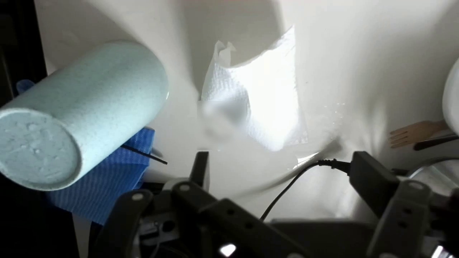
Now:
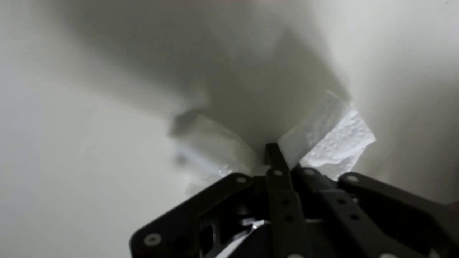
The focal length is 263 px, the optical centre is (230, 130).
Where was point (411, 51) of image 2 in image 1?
[383, 20]
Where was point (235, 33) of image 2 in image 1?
[275, 28]
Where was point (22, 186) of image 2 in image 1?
[181, 117]
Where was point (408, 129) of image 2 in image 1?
[392, 68]
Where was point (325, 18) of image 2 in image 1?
[324, 12]
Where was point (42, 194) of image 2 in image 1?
[189, 121]
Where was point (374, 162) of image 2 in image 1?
[371, 92]
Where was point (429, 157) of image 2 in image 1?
[412, 85]
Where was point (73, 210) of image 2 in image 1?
[203, 130]
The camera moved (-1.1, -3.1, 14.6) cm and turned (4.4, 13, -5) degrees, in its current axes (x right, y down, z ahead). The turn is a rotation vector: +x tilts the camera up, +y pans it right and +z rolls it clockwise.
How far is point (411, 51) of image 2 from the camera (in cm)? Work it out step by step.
Match in image 1: (383, 20)
Lens distortion: small
Without the rotation = (383, 20) rotated by (-4.4, -13, 5) degrees = (316, 62)
Shift in x = 316 - 411 = -95 px
Pixels from centre = 316 - 230 = 86 px
Depth = (focal length * move right - pixels from centre * move ahead) / shift = (263 * (-1.1) - 86 * 14.6) / (-95) = (-289.3 - 1255.6) / (-95) = -1544.9 / (-95) = 16.3 cm
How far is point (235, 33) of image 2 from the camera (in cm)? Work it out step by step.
Match in image 1: (275, 28)
Lens distortion: small
Without the rotation = (275, 28) rotated by (-4.4, -13, 5) degrees = (222, 54)
Shift in y = 54 - 33 = 21 px
Pixels from centre = 54 - 130 = -76 px
Depth = (focal length * move down - pixels from centre * move ahead) / shift = (263 * (-3.1) - (-76) * 14.6) / 21 = (-815.3 - (-1109.6)) / 21 = 294.3 / 21 = 14.0 cm
